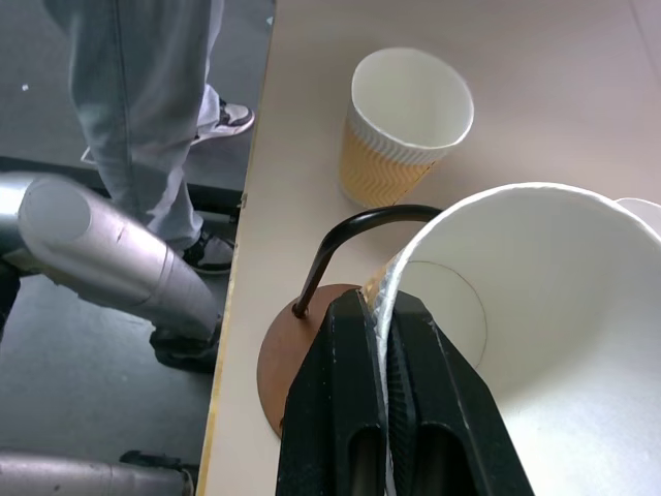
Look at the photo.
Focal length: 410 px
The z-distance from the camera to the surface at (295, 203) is 28.6 centimetres.
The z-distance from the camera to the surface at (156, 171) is 75.8 centimetres.
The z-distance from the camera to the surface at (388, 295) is 7.6 centimetres.
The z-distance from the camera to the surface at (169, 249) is 47.8 centimetres.
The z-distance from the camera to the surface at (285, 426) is 6.2 centimetres.
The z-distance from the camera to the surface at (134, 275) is 42.3 centimetres.
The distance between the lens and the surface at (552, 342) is 12.6 centimetres.
